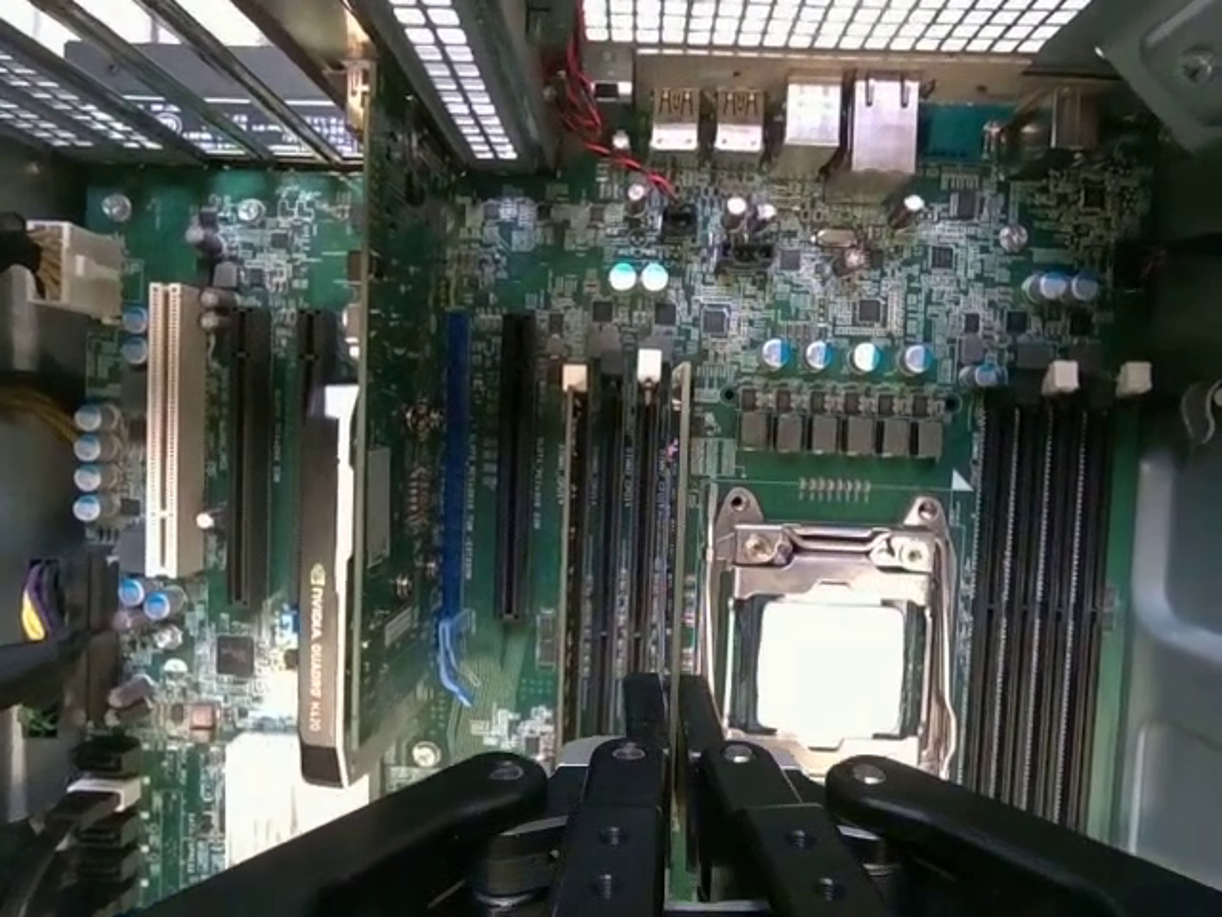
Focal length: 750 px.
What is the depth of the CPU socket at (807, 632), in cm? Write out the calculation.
Physical size ≈ 7.3 cm
Edges: (703, 632), (949, 632)
Apparent size = 949 - 703 = 246 px
Depth = focal length * physical size / apparent size = 750 * 7.3 / 246 = 22.3 cm
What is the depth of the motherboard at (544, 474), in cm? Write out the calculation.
Physical size ≈ 31.7 cm
Edges: (78, 506), (1135, 434)
Apparent size = sqrt((1135 - 78)^2 + (506 - 434)^2) = 1059 px
Depth = focal length * physical size / apparent size = 750 * 31.7 / 1059 = 22.5 cm
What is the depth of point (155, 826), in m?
0.236
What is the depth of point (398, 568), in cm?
18.3
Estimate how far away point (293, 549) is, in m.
0.230
